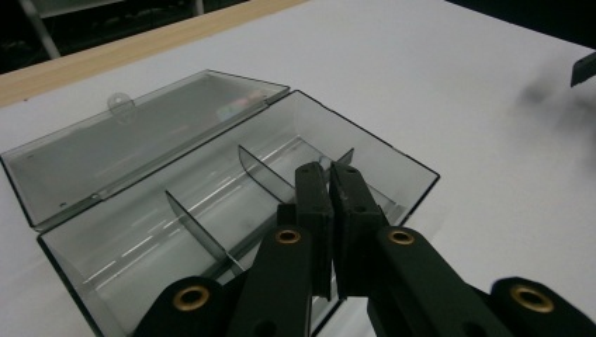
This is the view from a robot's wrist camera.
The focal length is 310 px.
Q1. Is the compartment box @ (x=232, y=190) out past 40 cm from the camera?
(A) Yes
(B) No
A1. B

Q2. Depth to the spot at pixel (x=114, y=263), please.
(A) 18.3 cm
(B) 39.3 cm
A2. A

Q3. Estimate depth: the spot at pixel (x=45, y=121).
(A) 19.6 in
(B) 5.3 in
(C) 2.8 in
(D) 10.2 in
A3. D

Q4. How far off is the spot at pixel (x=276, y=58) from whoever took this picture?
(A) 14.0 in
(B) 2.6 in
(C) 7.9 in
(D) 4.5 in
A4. A

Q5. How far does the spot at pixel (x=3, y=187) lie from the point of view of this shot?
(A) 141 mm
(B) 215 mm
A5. B

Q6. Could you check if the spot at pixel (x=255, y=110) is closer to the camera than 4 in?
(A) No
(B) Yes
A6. A

